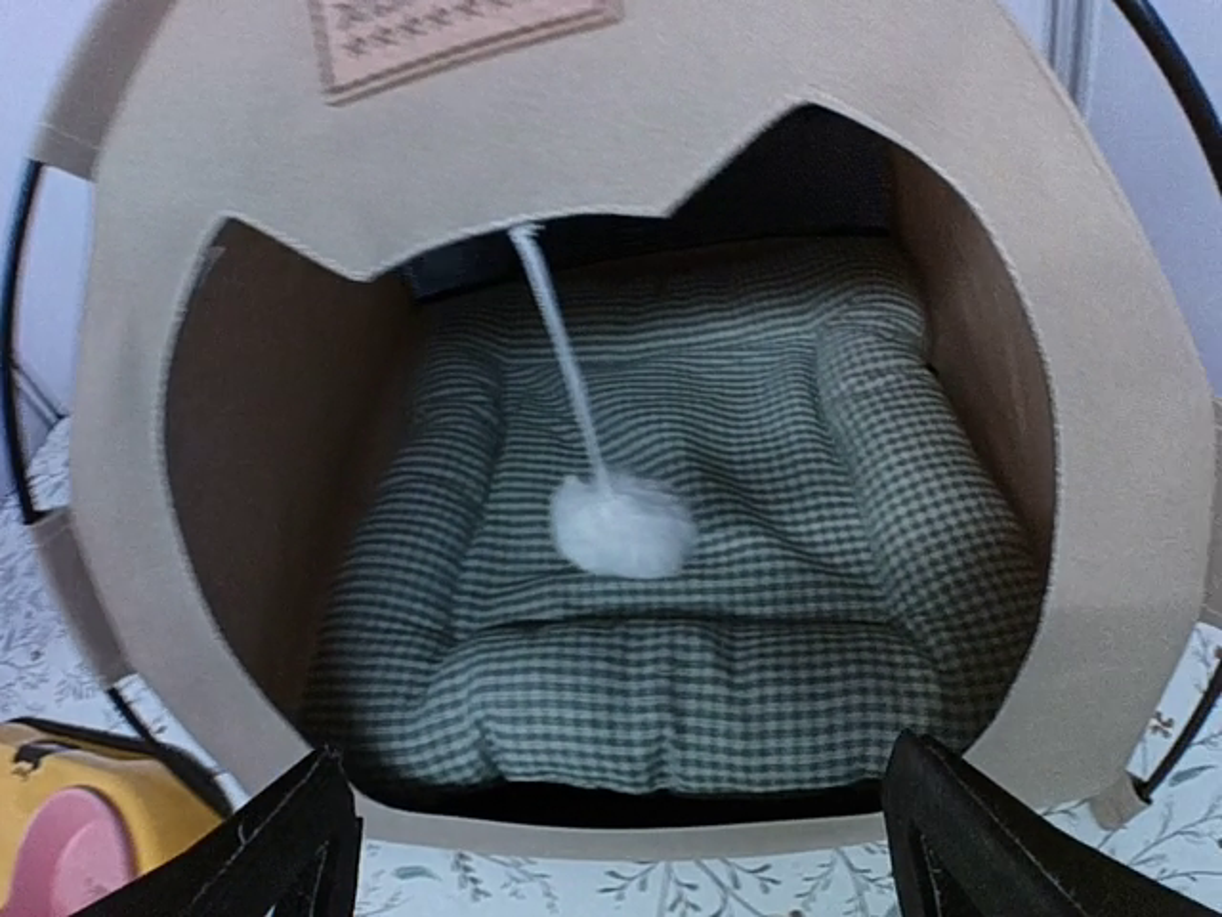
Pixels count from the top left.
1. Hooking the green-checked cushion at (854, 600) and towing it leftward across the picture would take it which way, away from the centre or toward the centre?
toward the centre
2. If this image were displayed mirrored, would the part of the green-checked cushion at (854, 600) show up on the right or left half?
left
